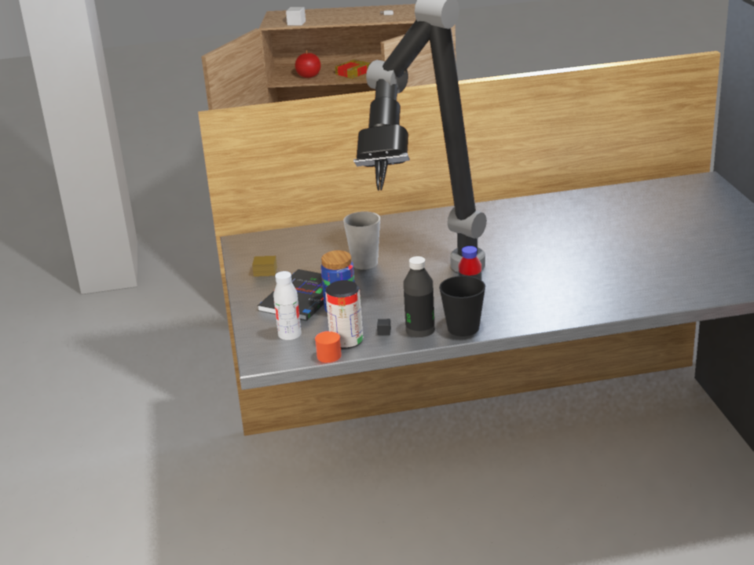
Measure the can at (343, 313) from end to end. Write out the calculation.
Actual span ≈ 13.5 cm
Edge pixels: (341, 280), (347, 348)
Span in the image = √((347 − 341)² + (348 − 280)²) = 68 px
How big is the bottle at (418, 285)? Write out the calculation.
Actual span ≈ 16.6 cm
Edge pixels: (417, 256), (420, 336)
Span in the image = √((420 − 417)² + (336 − 256)²) = 80 px
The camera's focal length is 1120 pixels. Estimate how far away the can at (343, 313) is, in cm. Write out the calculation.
Depth = focal length × actual span / span in the image = 1120 × 13.5 / 68 = 222.4 cm
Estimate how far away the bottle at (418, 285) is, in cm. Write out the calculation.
Depth = focal length × actual span / span in the image = 1120 × 16.6 / 80 = 232.4 cm
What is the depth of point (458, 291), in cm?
226.3
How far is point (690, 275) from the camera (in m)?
2.398
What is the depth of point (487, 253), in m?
2.540
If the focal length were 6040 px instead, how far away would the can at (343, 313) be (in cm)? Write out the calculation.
Depth = focal length × actual span / span in the image = 6040 × 13.5 / 68 = 1199.1 cm
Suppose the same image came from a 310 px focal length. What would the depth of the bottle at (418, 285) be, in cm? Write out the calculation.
Depth = focal length × actual span / span in the image = 310 × 16.6 / 80 = 64.3 cm
